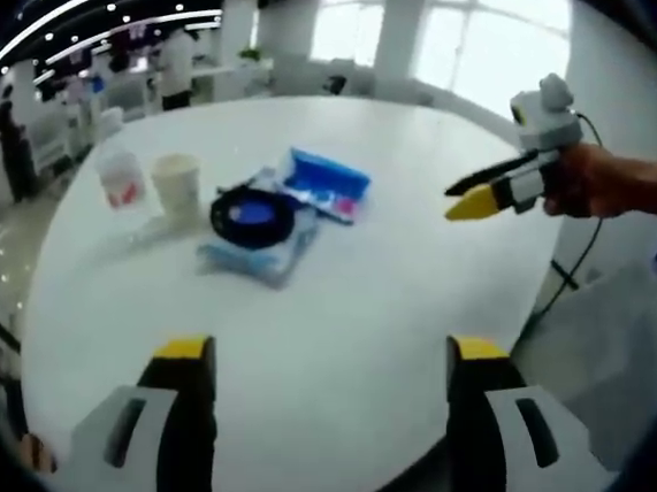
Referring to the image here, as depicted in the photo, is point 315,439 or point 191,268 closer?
point 315,439

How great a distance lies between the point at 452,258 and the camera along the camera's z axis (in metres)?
0.325

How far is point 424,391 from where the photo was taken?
185 mm

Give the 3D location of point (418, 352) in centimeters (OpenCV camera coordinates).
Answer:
(8.9, 10.6, 21.5)

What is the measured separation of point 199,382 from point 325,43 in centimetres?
465.6

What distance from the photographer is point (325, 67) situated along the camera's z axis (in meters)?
2.266

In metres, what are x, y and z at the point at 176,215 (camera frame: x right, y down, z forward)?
(-0.202, -0.039, 0.279)

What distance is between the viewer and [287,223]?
11.95 inches

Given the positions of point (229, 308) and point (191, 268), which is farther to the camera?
point (191, 268)

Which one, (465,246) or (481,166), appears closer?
(465,246)

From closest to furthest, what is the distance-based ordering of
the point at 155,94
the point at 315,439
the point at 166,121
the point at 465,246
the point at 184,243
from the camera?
the point at 315,439, the point at 184,243, the point at 465,246, the point at 166,121, the point at 155,94

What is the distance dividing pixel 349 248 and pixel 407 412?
20.4 cm

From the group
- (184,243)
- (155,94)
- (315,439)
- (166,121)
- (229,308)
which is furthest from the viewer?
(155,94)

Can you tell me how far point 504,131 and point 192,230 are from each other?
257.3 cm

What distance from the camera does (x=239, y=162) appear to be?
1.442 ft

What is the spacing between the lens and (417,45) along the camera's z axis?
1.984 meters

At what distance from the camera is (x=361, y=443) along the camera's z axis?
0.484 ft

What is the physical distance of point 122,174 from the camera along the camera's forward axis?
0.191 meters

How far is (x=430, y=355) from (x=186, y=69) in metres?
2.819

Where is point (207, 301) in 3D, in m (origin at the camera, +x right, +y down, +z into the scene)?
(-0.122, 0.057, 0.222)

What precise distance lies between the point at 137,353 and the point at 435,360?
0.291m

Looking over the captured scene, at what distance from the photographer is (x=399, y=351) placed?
0.215 m

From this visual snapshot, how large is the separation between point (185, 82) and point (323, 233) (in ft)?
8.533
